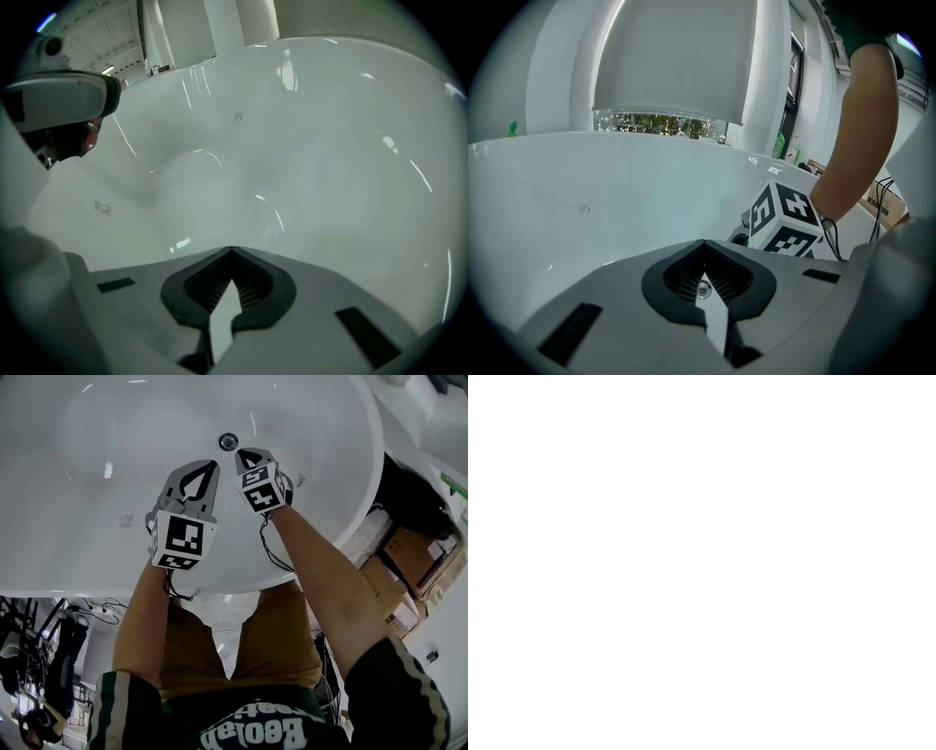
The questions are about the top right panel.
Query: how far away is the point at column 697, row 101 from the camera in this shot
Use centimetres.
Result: It's 43.0 centimetres away.
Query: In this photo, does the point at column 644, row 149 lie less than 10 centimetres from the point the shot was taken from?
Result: No.
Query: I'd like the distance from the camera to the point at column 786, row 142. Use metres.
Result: About 1.014 metres from the camera.
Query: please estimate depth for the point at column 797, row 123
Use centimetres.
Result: It's about 86.6 centimetres away.
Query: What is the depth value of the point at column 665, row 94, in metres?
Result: I'd estimate 0.363 metres.
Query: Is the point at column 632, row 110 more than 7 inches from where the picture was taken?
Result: Yes.
